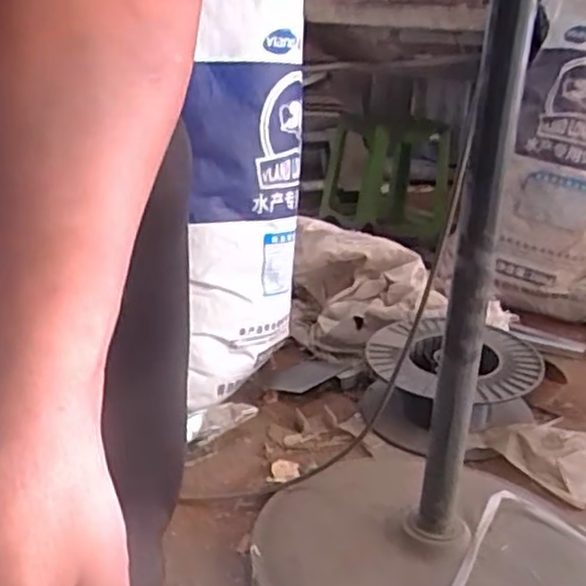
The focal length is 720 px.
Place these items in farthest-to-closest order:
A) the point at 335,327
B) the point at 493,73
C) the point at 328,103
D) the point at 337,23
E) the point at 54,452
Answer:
the point at 328,103
the point at 337,23
the point at 335,327
the point at 493,73
the point at 54,452

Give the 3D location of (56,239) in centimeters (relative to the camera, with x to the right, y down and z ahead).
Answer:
(-8.2, -1.8, 25.3)

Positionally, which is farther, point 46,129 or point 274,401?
point 274,401

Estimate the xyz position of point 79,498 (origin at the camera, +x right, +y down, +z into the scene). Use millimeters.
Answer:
(-68, 65, 221)

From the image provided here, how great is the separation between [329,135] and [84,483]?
2614mm

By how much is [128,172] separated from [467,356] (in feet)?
1.571

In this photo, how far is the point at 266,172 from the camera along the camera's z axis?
1.109m

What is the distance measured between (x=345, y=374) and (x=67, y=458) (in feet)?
3.547

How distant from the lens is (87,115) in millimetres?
279

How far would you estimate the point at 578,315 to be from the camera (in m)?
1.631

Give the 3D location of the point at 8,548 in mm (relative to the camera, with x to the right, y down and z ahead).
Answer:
(-83, 74, 201)

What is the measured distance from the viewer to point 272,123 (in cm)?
110.3

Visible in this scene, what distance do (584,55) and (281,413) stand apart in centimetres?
97.1

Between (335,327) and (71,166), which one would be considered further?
(335,327)

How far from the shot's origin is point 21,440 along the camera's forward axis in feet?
0.710

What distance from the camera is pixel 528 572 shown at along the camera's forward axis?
748 mm

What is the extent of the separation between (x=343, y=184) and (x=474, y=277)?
1946 millimetres

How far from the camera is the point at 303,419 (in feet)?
3.733

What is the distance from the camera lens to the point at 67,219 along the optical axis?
258mm

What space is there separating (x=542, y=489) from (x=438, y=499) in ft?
1.047

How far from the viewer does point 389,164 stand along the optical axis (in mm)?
2324

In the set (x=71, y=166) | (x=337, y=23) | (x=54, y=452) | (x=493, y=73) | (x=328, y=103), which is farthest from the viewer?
(x=328, y=103)

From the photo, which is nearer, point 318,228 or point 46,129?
point 46,129
